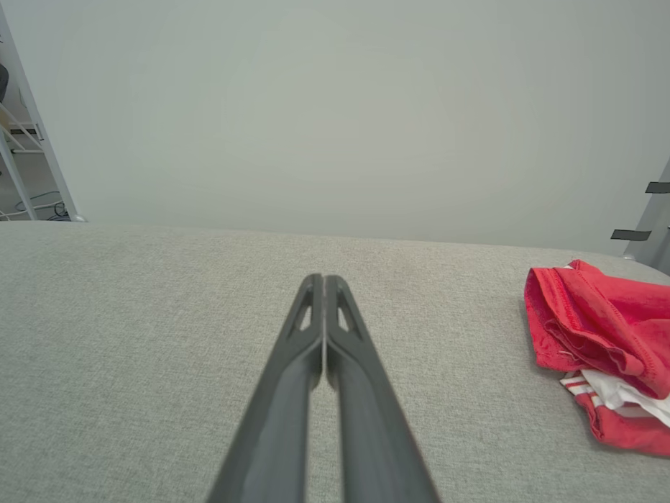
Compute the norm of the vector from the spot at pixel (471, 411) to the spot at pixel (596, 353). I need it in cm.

9.7 centimetres

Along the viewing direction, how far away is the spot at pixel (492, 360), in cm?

28.5 centimetres

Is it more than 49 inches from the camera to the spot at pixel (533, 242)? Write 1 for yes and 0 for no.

0

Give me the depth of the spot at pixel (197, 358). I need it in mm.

273 millimetres

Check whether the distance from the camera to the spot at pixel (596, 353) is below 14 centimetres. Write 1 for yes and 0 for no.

0

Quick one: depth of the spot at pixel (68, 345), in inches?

11.0 inches

